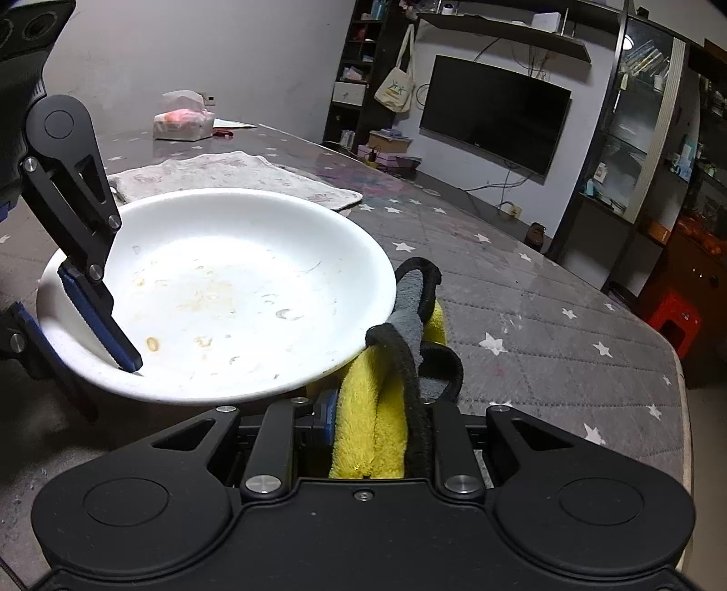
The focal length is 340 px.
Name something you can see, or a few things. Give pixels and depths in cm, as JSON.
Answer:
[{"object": "yellow cloth", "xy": [364, 437], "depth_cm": 9.2}]

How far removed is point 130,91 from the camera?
140.0 centimetres

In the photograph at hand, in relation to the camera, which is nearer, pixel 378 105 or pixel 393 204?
pixel 393 204

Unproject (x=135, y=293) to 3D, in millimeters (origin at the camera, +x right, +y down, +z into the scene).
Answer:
(-153, -5, 190)

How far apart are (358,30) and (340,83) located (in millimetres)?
509

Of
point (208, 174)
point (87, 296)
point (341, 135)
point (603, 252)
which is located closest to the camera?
point (87, 296)

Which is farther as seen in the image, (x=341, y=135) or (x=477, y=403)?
(x=341, y=135)

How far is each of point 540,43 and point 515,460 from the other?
2453mm

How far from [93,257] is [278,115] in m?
2.61

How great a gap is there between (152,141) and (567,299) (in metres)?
0.82

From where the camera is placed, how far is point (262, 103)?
210.6 centimetres

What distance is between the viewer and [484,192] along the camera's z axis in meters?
2.23

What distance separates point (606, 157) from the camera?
1.34 meters

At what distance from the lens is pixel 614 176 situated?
1320 millimetres

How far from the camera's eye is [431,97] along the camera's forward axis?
86.83 inches

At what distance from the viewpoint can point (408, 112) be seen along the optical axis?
2.42m

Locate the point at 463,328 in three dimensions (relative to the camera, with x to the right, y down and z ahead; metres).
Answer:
(0.078, 0.021, 0.258)

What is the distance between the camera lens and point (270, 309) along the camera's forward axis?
205 mm
